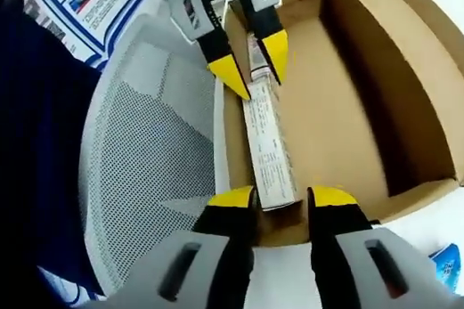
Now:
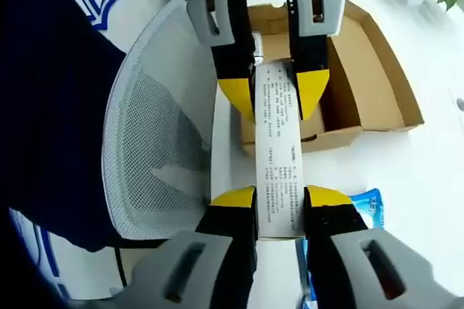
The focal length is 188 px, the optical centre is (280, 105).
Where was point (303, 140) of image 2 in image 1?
hidden
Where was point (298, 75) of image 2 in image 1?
moved
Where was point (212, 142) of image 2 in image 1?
hidden
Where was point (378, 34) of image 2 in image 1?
[423, 0]
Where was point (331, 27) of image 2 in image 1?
moved
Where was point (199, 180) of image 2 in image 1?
hidden
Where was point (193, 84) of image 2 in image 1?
[183, 118]
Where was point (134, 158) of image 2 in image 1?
[115, 235]
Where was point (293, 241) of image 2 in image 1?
out of view
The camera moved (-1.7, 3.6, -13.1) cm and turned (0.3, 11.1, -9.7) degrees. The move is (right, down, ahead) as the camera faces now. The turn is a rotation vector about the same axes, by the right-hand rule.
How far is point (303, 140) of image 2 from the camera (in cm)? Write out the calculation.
Same point in image 1: hidden, so can't triangulate
Depth by eye ≈ 23.4 cm
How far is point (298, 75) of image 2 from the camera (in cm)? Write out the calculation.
Same point in image 1: it moved, so can't triangulate
Depth by eye ≈ 11.6 cm
